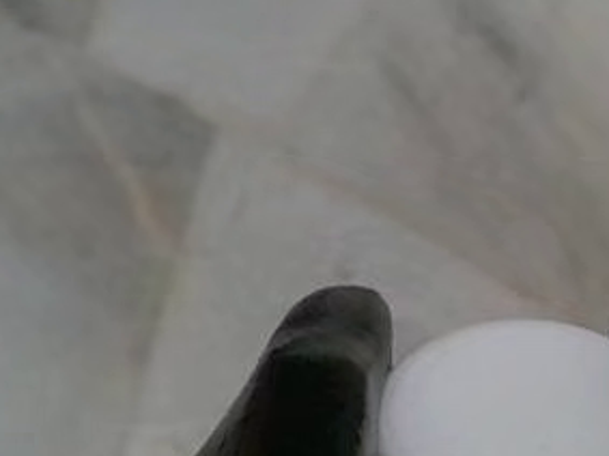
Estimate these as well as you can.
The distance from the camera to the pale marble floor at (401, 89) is 703 mm.
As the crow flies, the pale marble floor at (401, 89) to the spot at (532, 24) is 119 mm.
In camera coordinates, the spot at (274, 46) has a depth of 725 mm.
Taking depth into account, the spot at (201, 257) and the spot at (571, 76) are 330 mm apart.
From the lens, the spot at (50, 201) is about 723 mm away.
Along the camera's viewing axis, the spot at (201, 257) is 699 mm out.
